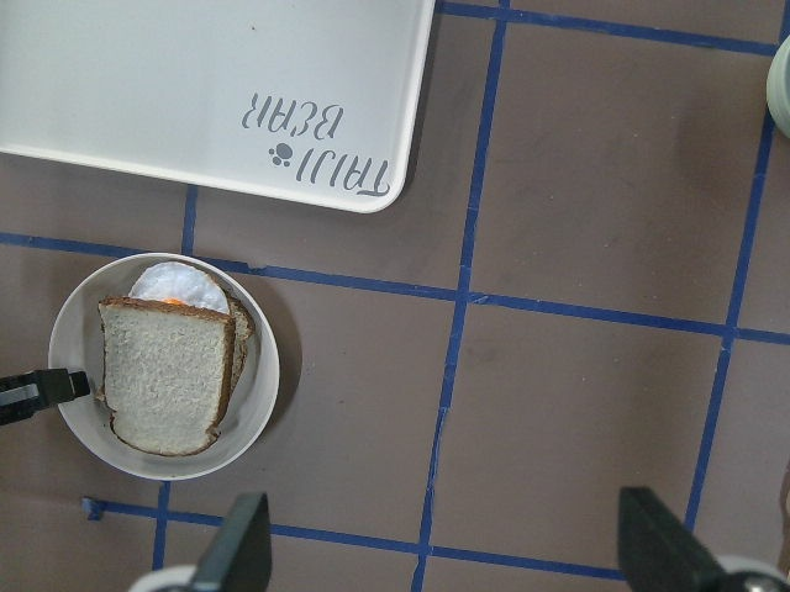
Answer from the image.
1. Is the plate at pixel (78, 339) neither left of the centre nor in the exact middle of the photo?
no
2. If I poke the plate at pixel (78, 339) on its right side, will it slide toward the centre of the photo?
no
